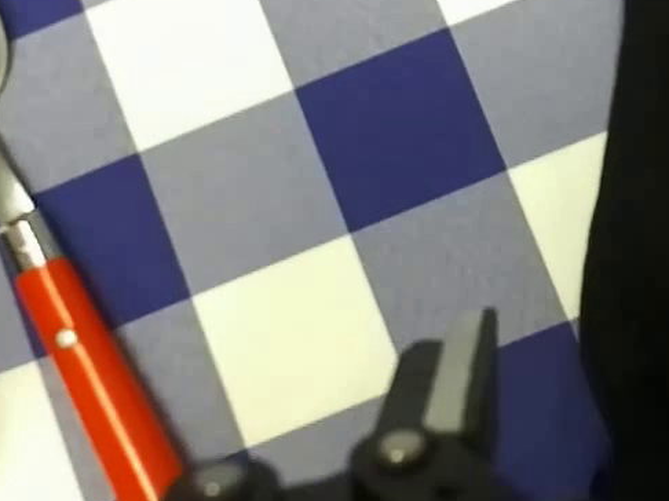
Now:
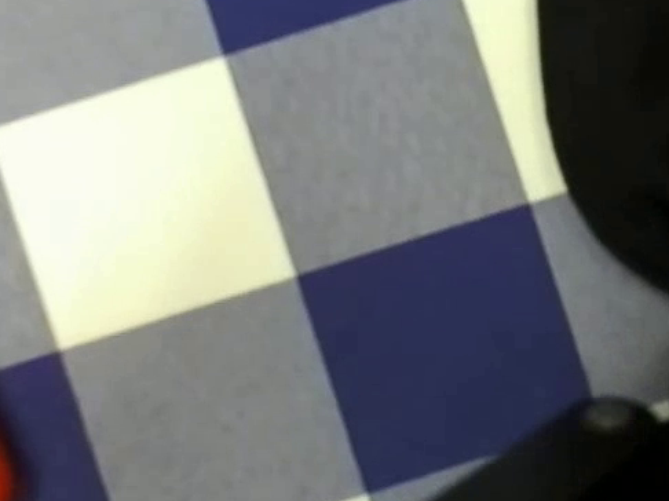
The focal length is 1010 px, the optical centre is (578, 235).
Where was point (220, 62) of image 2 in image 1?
[347, 238]
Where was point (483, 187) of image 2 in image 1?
[535, 312]
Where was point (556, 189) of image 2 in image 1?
[585, 309]
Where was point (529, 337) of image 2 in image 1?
[573, 417]
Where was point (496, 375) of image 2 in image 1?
[552, 446]
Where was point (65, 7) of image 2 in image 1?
[241, 209]
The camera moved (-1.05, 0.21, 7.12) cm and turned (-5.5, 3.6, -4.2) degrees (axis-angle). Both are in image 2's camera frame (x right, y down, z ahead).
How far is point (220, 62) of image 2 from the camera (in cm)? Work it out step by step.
In image 1: (347, 238)
Lens distortion: small
Without the rotation = (347, 238) rotated by (5.5, -3.6, 4.2) degrees = (282, 120)
Shift in x = 282 - 220 = 62 px
Pixels from centre = 282 - 578 = -296 px
Depth = (focal length * move right - pixels from centre * move ahead) / shift = (1010 * (-1.05) - (-296) * 7.12) / 62 = (-1060.5 - (-2107.52)) / 62 = 1047.02 / 62 = 16.9 cm
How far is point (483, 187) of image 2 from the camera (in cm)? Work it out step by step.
In image 1: (535, 312)
Lens distortion: small
Without the rotation = (535, 312) rotated by (5.5, -3.6, 4.2) degrees = (469, 209)
Shift in y = 209 - 187 = 22 px
Pixels from centre = 209 - 235 = -26 px
Depth = (focal length * move down - pixels from centre * move ahead) / shift = (1010 * 0.21 - (-26) * 7.12) / 22 = (212.1 - (-185.12)) / 22 = 397.22 / 22 = 18.1 cm
